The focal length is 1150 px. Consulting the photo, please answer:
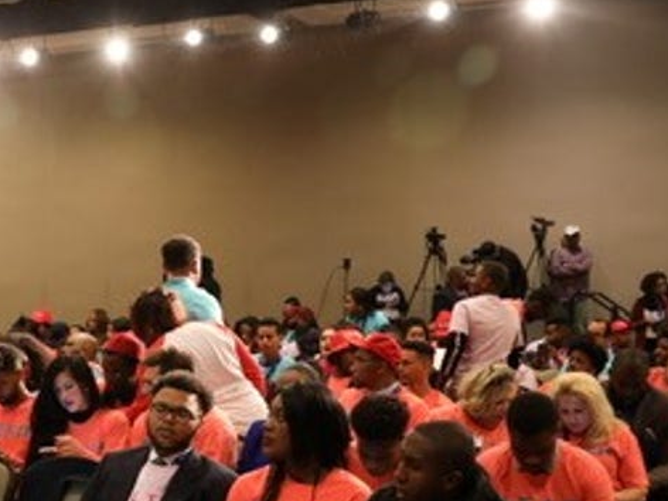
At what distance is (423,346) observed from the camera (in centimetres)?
506

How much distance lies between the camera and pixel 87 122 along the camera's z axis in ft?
46.6

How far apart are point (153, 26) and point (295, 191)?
10.3 ft

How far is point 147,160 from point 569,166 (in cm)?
491

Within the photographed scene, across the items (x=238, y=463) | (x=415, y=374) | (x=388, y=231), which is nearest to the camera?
(x=238, y=463)

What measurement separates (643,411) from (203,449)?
1941 millimetres

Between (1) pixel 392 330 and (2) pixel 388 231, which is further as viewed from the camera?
(2) pixel 388 231

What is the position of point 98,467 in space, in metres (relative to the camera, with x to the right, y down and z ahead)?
(-0.73, 0.68, 3.52)

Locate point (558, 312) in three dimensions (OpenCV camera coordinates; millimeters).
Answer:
(1832, 518, 10049)

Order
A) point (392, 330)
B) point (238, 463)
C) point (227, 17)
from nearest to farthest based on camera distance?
point (238, 463), point (392, 330), point (227, 17)

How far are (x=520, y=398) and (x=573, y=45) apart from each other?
920cm

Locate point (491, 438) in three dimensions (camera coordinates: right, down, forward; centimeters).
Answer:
(58, 71, 449)

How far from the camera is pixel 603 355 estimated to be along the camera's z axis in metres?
6.33

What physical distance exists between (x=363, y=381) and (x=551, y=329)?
323 centimetres

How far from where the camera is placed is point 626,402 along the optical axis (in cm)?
500

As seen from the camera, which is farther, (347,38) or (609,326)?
(347,38)

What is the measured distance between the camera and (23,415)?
474 cm

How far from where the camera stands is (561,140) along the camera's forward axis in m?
12.2

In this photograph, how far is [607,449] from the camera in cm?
423

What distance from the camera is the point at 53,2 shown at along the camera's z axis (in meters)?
10.3

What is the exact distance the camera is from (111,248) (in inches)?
556

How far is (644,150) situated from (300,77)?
372 cm

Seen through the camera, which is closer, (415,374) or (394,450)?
(394,450)
